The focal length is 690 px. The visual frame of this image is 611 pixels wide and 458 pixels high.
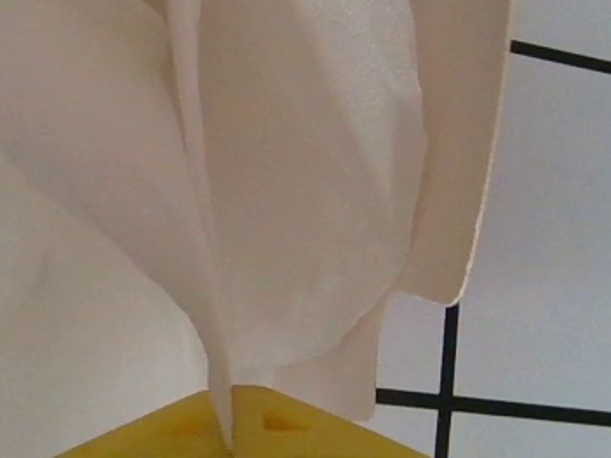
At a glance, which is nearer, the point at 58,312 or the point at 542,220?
the point at 58,312

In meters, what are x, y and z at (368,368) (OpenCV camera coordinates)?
(0.015, 0.034, 0.179)

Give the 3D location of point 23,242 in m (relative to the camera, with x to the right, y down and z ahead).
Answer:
(-0.065, 0.003, 0.152)

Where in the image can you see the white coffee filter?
(305, 94)

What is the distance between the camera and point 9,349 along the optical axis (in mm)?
153

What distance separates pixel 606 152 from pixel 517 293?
5.1 cm

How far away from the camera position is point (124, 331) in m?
0.161

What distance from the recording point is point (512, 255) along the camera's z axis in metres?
0.198

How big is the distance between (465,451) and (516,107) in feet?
0.311

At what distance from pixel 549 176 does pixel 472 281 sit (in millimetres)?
39

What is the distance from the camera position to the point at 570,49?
209 millimetres

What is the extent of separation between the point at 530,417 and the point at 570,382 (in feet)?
0.051

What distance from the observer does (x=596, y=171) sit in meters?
0.208

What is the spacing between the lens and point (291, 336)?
15.8 centimetres

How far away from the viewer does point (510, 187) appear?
0.653 feet

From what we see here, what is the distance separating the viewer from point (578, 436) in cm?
20.1
